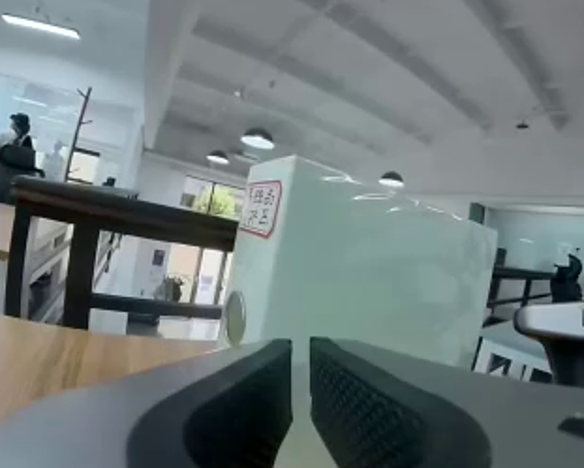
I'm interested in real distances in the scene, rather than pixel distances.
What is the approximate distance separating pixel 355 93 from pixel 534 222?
512.4cm

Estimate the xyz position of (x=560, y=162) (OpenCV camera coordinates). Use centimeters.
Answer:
(509.3, -120.0, 401.5)

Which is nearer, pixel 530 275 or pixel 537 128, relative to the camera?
pixel 530 275

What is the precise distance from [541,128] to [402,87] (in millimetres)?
2868

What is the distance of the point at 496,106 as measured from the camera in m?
4.164

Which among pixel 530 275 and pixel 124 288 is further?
pixel 124 288

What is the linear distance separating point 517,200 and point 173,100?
7937 millimetres

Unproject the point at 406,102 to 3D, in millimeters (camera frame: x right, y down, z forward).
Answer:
(2261, -2551, 4938)

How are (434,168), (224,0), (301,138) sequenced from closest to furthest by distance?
1. (224,0)
2. (434,168)
3. (301,138)

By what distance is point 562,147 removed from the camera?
3.941 m

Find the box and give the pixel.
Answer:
[359, 258]

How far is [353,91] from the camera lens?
5.000 metres

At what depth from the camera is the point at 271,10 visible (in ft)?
10.357

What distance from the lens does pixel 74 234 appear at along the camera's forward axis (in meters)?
0.544

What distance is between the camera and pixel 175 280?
8.158 m

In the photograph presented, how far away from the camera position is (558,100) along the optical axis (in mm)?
3224

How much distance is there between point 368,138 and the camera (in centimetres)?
667.4

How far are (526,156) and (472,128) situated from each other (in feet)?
4.327
